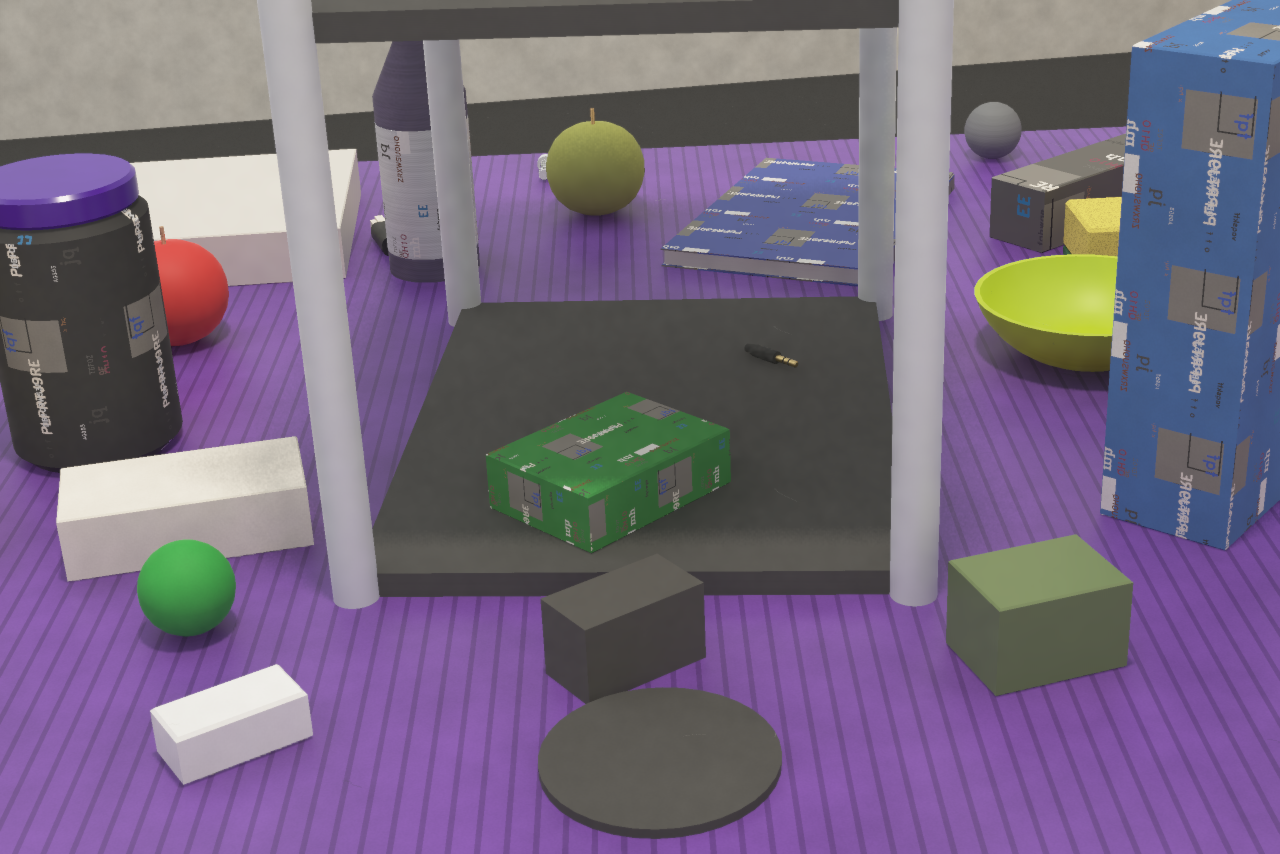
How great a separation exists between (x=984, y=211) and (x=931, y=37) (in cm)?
56.6

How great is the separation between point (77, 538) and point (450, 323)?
0.319 meters

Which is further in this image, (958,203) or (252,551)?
(958,203)

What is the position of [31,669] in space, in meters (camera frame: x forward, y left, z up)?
(0.760, 0.247, -0.098)

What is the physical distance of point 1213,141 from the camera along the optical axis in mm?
744

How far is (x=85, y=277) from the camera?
0.880 metres

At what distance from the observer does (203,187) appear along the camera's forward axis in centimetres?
123.6

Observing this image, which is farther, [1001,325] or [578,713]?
[1001,325]

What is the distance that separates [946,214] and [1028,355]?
0.291 m

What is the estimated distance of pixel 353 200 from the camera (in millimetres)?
1254

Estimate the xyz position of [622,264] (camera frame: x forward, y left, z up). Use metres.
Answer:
(1.166, 0.011, 0.101)

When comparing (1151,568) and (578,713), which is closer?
(578,713)

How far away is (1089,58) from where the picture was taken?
4.163 m

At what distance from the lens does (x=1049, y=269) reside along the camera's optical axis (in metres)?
1.048

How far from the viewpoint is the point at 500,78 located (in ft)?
13.203

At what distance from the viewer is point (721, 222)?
47.05 inches

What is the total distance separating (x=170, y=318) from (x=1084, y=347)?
495 millimetres
